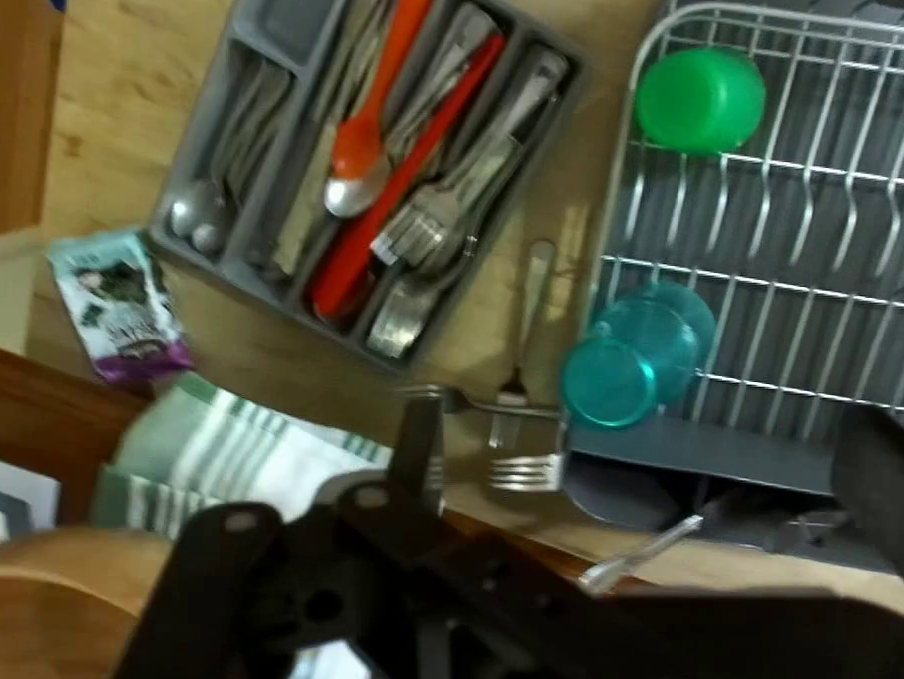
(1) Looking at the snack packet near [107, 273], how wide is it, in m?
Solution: Probably around 0.089 meters.
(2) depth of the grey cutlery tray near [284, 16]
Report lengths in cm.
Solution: It's roughly 58.1 centimeters from the lens.
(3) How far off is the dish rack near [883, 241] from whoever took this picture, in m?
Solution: About 0.550 meters.
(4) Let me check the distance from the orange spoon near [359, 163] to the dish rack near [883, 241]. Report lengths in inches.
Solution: Around 16.0 inches, point to point.
